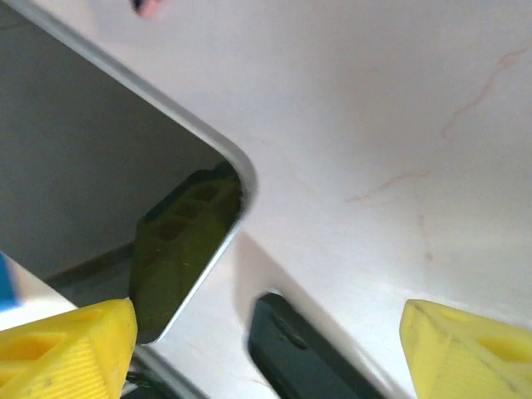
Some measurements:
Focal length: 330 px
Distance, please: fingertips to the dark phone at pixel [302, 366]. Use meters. 0.138
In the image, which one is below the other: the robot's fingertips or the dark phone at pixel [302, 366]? the dark phone at pixel [302, 366]
